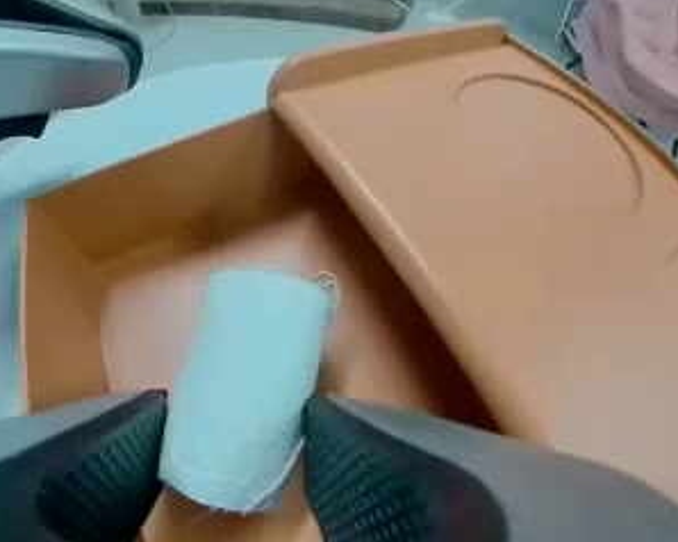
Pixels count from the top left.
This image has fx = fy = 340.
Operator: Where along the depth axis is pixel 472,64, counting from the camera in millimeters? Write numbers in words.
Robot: one hundred forty-seven millimetres
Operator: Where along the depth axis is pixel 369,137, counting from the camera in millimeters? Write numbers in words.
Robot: one hundred seventeen millimetres
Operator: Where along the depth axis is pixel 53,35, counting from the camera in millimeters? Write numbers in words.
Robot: seventy-eight millimetres
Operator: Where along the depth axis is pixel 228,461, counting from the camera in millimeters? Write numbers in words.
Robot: ninety-two millimetres
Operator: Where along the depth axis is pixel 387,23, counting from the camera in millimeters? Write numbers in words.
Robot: one thousand six hundred seventy-five millimetres
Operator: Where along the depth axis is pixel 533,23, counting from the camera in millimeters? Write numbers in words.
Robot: one thousand nine hundred fifty millimetres
